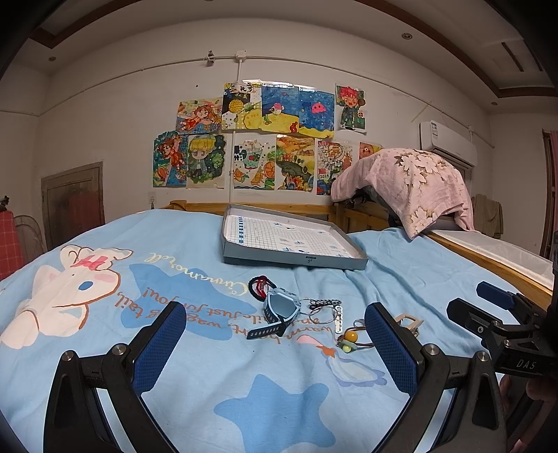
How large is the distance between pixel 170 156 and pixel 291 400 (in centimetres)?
145.1

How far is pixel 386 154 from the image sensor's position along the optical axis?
2.593 ft

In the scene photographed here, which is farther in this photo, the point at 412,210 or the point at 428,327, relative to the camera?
the point at 412,210

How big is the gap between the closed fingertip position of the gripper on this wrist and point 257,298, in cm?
23.4

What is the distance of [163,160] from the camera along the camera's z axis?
1204 millimetres

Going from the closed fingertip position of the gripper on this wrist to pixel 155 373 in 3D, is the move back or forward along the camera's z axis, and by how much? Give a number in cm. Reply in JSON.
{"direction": "back", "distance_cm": 6.5}

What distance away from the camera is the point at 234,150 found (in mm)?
1251

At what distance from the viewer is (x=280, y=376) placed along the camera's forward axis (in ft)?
0.559

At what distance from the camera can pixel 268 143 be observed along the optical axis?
4.143 ft

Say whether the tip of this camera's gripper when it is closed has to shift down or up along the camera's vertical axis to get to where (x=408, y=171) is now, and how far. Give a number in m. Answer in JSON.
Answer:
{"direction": "up", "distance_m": 0.308}

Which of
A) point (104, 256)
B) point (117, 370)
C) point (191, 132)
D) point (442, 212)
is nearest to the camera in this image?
point (117, 370)

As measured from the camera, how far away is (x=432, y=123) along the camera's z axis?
116.6cm

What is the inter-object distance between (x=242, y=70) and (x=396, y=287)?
151.7cm

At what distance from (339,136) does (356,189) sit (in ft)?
1.735

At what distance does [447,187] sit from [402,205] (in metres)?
0.250

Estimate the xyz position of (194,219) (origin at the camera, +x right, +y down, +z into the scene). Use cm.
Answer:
(-21.1, -6.1, 53.0)

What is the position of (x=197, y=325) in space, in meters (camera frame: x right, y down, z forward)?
(-0.096, 0.101, 0.236)

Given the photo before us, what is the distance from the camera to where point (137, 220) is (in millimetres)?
483

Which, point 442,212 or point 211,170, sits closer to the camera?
point 442,212

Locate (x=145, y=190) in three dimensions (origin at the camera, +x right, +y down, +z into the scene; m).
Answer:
(-0.890, -0.359, 1.240)

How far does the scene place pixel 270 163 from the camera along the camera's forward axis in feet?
4.270

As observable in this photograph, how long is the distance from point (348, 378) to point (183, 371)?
0.155 meters

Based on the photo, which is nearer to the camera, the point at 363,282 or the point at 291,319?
the point at 291,319

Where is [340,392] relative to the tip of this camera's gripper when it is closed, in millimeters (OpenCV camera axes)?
(56, 93, 15)

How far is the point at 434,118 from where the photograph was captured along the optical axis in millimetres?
1307

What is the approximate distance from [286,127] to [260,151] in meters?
0.239

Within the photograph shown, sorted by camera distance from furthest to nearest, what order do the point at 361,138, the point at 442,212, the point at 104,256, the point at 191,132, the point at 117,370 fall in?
the point at 361,138, the point at 191,132, the point at 442,212, the point at 104,256, the point at 117,370
